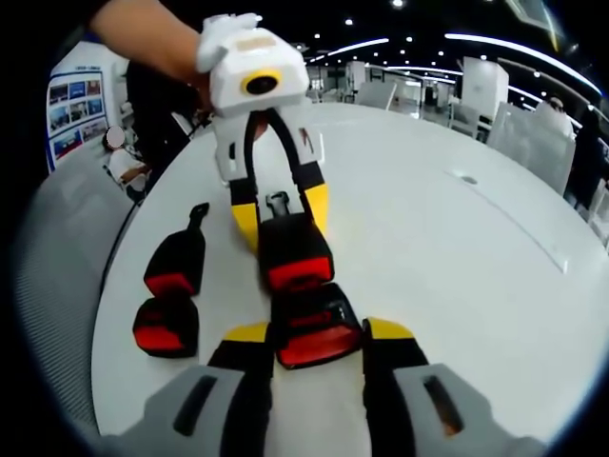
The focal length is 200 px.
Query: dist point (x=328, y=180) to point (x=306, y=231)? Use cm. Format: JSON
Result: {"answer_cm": 15.3}
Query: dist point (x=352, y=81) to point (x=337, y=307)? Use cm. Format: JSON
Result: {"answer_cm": 633.1}
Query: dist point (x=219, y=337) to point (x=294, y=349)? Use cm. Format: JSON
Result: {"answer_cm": 6.5}
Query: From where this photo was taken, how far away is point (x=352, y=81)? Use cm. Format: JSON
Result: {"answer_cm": 448.9}
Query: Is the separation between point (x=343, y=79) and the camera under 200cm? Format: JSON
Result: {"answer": false}
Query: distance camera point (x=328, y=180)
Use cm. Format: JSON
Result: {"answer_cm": 28.7}
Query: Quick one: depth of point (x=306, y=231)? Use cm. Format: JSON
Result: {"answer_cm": 15.8}
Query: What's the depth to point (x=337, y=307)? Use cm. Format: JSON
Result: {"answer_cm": 11.2}
